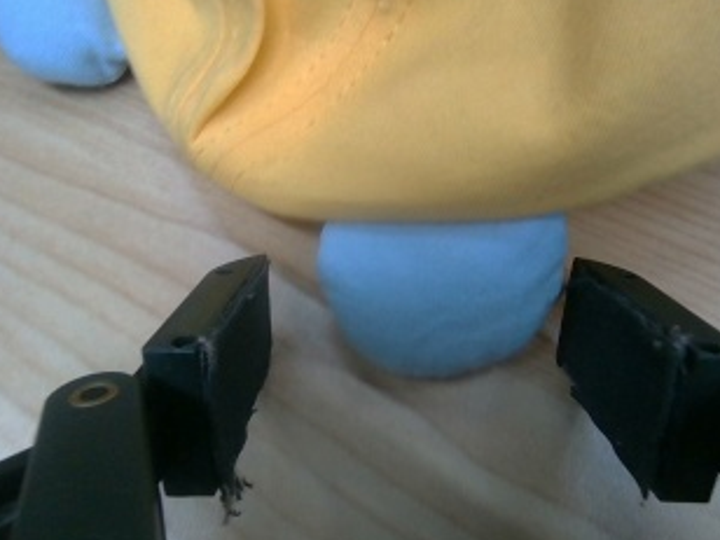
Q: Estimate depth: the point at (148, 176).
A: 12.9 cm
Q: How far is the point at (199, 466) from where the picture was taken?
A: 6.6 cm
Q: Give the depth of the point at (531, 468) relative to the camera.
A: 9.7 cm
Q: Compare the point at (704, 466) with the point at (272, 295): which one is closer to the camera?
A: The point at (704, 466)
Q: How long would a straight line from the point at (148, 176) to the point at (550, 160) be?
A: 9.7 cm
